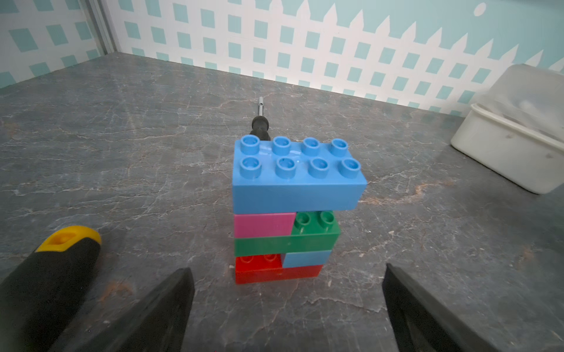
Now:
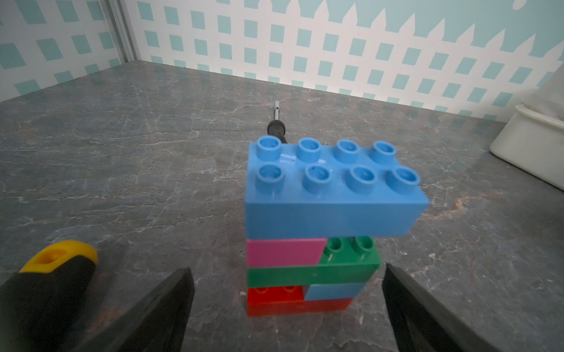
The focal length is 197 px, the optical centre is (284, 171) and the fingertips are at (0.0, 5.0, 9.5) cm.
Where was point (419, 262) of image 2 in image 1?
[380, 238]
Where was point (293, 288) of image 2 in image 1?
[273, 257]
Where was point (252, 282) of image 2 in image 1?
[239, 251]
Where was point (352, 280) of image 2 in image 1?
[320, 248]
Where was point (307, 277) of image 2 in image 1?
[283, 246]
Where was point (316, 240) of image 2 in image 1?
[288, 214]
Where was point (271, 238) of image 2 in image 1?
[253, 212]
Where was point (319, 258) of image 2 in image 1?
[291, 228]
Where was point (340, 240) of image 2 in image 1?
[308, 215]
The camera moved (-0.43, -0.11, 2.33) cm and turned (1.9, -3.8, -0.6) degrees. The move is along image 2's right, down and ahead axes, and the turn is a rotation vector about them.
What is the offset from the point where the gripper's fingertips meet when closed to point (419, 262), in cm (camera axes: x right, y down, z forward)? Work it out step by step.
In image 1: (380, 238)
Lens distortion: small
Corrected for the turn = (380, 238) rotated by (-1.9, 3.8, 0.6) degrees = (397, 249)
Disparity in x = 397 - 419 = -22 px
Pixels from centre = 397 - 284 = 113 px
Depth = (focal length * move right - pixels from centre * move ahead) / disparity = (197 * (-0.43) - 113 * 2.33) / (-22) = (-84.71 - 263.29) / (-22) = -348 / (-22) = 15.8 cm
Right of the camera ≈ 10.9 cm
Down from the camera ≈ 6.8 cm
From the fingertips = (right, down, depth) - fingertips = (10.9, 6.8, 15.8) - (0.0, 5.0, 9.5) = (10.9, 1.8, 6.3) cm
Between the fingers? no
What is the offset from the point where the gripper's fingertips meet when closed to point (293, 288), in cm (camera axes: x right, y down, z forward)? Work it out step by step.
In image 1: (273, 257)
Lens distortion: small
Corrected for the turn = (273, 257) rotated by (-1.9, 3.8, 0.6) degrees = (285, 265)
Disparity in y = 265 - 288 = -23 px
Pixels from centre = 265 - 171 = 94 px
Depth = (focal length * move down - pixels from centre * move ahead) / disparity = (197 * (-0.11) - 94 * 2.33) / (-23) = (-21.67 - 219.02) / (-23) = -240.69 / (-23) = 10.5 cm
Right of the camera ≈ 0.5 cm
Down from the camera ≈ 5.8 cm
From the fingertips = (right, down, depth) - fingertips = (0.5, 5.8, 10.5) - (0.0, 5.0, 9.5) = (0.5, 0.8, 1.0) cm
Between the fingers? maybe
